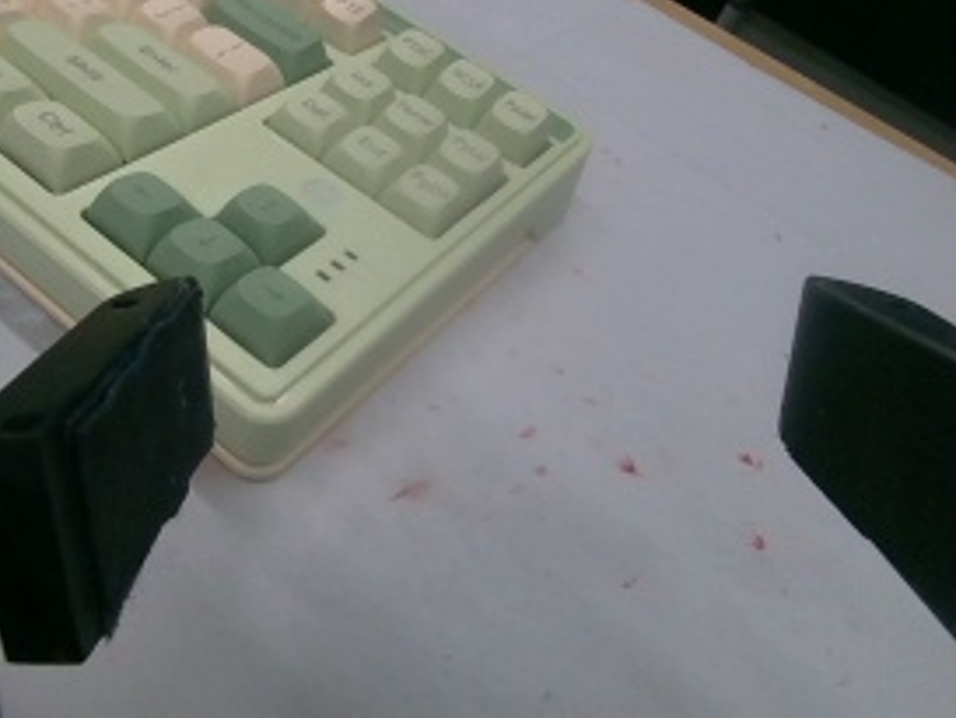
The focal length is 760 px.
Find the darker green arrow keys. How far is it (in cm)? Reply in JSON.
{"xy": [208, 250], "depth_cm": 15.8}
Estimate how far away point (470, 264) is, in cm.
19.8
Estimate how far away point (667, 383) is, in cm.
22.1
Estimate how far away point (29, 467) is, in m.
0.06
